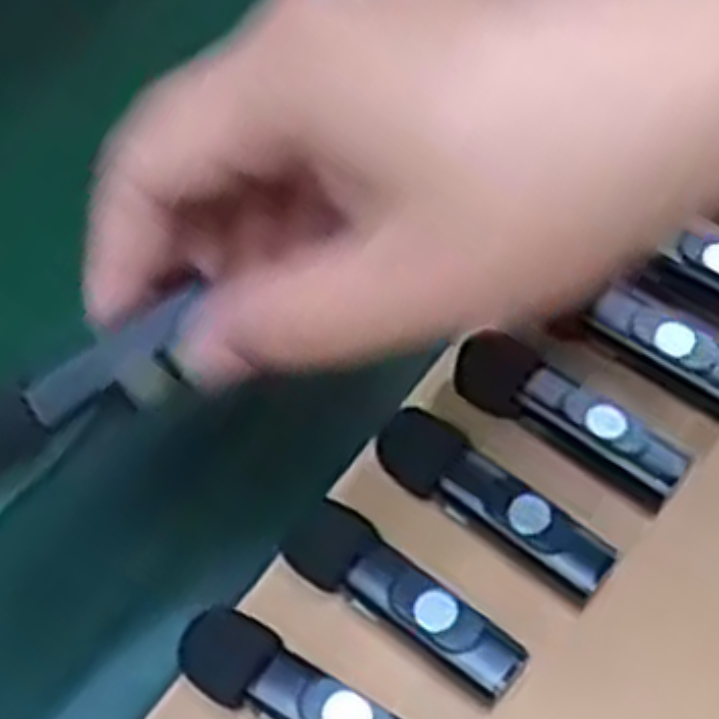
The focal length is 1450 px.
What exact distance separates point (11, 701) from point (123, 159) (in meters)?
0.132

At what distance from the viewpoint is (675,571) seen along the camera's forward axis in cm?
34.3

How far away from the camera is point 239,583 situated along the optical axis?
0.342 metres

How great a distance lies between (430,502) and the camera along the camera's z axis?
35.7cm

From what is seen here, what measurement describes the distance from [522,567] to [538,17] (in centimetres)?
13.6

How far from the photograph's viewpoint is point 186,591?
0.340 metres

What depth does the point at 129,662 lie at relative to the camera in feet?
1.103

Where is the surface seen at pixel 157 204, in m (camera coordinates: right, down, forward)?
(-0.039, -0.030, 0.283)

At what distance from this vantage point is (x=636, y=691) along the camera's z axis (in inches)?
13.10

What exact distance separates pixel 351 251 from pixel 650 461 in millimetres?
118

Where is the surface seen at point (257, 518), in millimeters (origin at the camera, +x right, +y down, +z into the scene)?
(-24, 38, 344)

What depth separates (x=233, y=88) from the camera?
0.881 feet

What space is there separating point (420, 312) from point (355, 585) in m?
0.091

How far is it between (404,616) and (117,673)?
69mm

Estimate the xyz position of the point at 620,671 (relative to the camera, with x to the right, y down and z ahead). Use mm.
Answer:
(60, 72, 335)

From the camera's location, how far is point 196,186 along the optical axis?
279 mm

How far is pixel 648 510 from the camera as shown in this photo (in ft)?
1.164

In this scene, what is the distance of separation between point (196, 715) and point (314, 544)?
0.049 m
